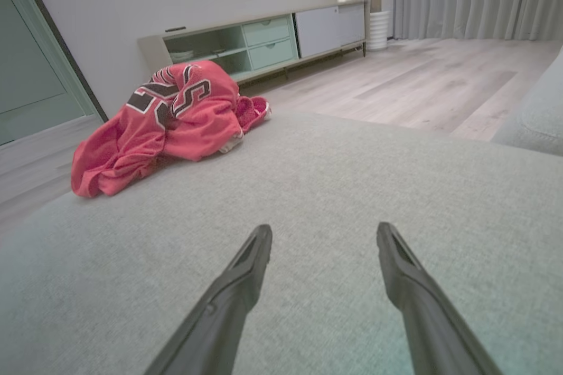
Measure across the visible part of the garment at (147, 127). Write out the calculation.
True size ≈ 21.3 cm
Edges: (74, 155), (238, 93)
Size in pixels = √((238 - 74)² + (155 - 93)²) = 175 px
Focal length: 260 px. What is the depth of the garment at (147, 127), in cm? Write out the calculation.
Distance = focal length × true size / size in pixels = 260 × 21.3 / 175 = 31.6 cm
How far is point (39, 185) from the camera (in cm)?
129.6
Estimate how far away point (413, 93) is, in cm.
160.4
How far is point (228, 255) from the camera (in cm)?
19.0
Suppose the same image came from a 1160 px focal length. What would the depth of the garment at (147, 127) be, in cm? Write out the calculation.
Distance = focal length × true size / size in pixels = 1160 × 21.3 / 175 = 141.2 cm
